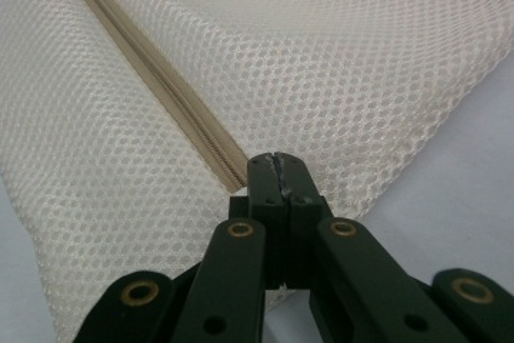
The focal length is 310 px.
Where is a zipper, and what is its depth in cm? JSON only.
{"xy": [167, 92], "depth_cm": 12.5}
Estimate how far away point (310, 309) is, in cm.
7.6
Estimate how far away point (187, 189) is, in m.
0.097
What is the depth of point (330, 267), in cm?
6.1
